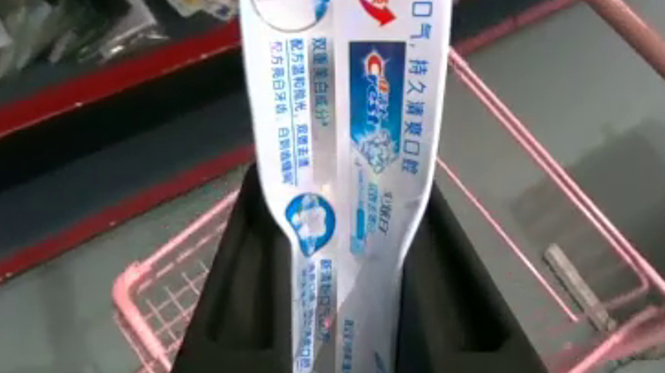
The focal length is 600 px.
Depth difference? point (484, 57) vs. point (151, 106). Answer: 0.53 m
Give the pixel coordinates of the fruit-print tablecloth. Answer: Not in view
